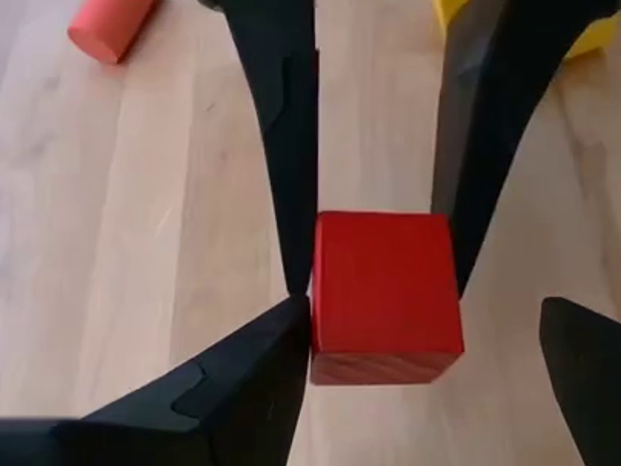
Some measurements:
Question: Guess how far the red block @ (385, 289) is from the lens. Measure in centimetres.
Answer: 9.9 cm

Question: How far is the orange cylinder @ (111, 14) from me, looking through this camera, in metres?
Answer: 0.287 m

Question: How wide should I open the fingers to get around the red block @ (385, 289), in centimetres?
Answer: 2.9 cm

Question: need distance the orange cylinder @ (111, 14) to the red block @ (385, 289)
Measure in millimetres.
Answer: 282 mm

